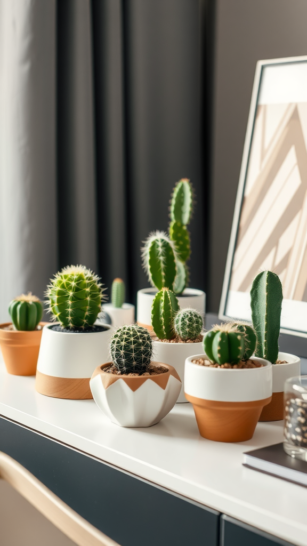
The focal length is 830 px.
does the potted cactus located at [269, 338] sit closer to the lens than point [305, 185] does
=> yes
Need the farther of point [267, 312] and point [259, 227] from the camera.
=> For point [267, 312] versus point [259, 227], the deeper object is point [259, 227].
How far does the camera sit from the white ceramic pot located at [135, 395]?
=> The distance from the camera to the white ceramic pot located at [135, 395] comes out to 98.1cm.
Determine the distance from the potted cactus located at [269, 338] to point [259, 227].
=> The potted cactus located at [269, 338] and point [259, 227] are 34.2cm apart.
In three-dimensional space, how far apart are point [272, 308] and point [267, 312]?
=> Straight-line distance, point [272, 308] to point [267, 312]: 0.7cm.
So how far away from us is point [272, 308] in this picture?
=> Point [272, 308] is at a depth of 101.5cm.
